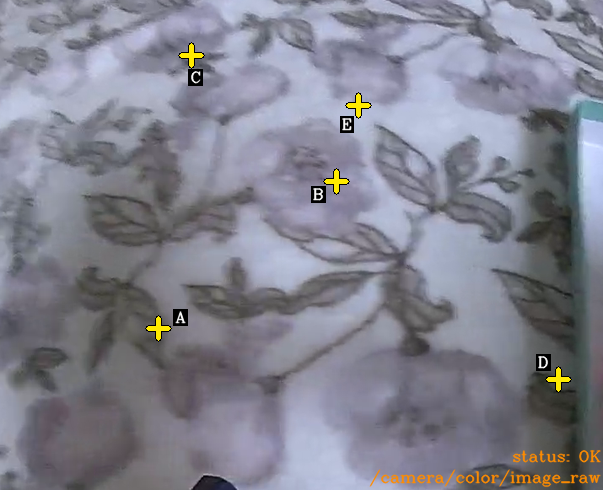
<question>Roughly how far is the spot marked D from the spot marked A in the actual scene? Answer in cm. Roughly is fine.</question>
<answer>Around 17 cm, point to point.</answer>
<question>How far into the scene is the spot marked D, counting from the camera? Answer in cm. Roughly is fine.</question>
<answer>Somewhere near 19 cm.</answer>
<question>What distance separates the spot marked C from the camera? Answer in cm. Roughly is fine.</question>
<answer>Approximately 32 cm.</answer>
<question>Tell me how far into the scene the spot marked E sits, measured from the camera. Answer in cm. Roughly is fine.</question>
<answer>It's roughly 27 cm from the lens.</answer>
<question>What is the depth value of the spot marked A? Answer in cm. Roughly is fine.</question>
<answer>The camera is 22 cm from the spot marked A.</answer>
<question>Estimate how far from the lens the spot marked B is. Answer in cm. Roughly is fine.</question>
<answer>That's 25 cm.</answer>
